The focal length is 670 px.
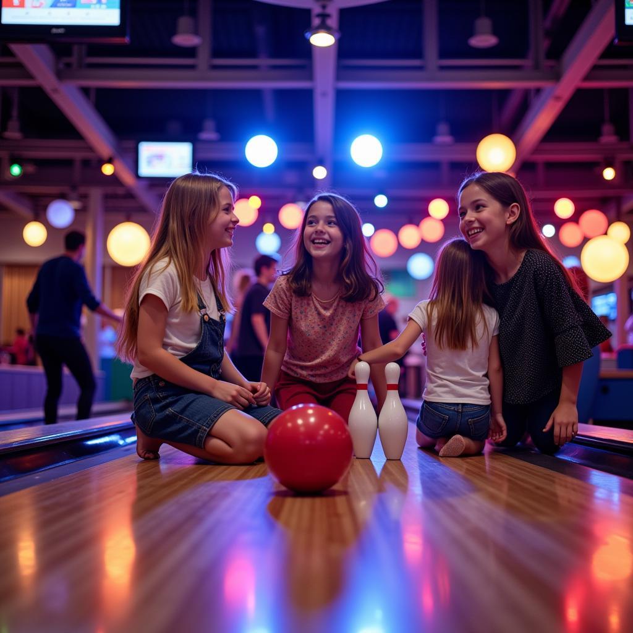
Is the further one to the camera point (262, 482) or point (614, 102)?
point (614, 102)

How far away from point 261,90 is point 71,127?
3.11 metres

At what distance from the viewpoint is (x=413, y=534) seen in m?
1.22

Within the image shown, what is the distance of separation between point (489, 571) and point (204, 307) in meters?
1.46

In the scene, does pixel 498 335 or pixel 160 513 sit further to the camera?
pixel 498 335

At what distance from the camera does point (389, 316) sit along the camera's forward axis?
6.64 metres

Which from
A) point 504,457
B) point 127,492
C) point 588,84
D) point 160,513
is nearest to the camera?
point 160,513

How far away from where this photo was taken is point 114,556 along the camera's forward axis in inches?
42.3

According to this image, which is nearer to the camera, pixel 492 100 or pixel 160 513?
pixel 160 513

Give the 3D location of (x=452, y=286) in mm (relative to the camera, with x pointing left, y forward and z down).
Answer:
(-504, 2467, -111)

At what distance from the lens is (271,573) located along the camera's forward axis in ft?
3.23

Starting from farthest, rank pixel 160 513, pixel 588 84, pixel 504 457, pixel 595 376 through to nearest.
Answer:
pixel 588 84 > pixel 595 376 > pixel 504 457 > pixel 160 513

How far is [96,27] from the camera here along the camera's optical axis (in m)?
3.91

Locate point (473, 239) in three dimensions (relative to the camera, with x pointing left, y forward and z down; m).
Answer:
(-0.58, 2.44, -0.28)

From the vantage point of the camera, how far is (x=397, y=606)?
864 mm

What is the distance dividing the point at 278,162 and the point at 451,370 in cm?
674

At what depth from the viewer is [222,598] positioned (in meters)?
0.89

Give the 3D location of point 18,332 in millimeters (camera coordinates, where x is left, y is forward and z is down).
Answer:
(4795, 10727, 263)

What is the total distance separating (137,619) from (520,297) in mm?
1925

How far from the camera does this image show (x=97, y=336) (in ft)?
30.3

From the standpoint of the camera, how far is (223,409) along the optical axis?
2.06 meters

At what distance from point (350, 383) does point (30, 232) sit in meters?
6.38

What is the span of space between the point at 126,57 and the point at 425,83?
11.1 feet
